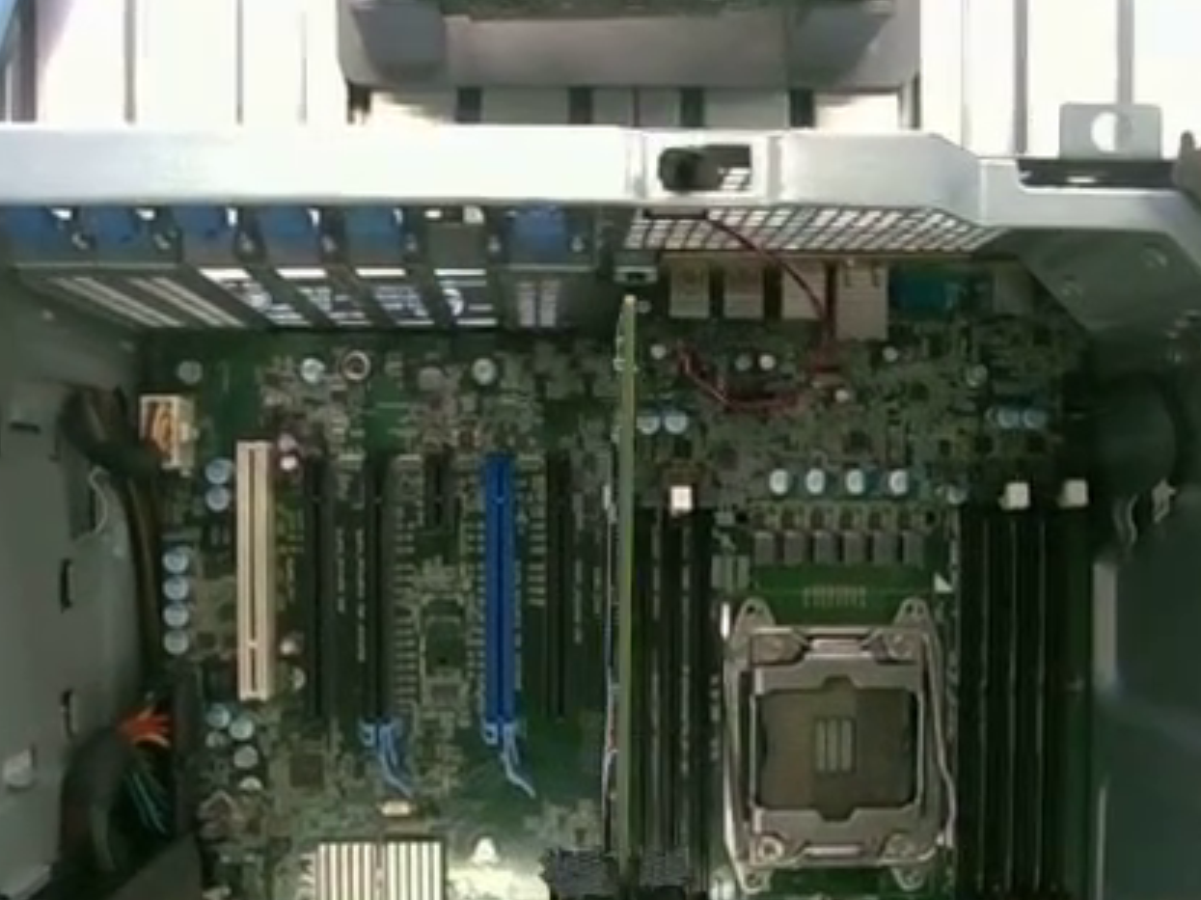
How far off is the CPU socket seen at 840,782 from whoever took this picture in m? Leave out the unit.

0.396

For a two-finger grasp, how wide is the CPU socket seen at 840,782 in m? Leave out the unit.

0.076

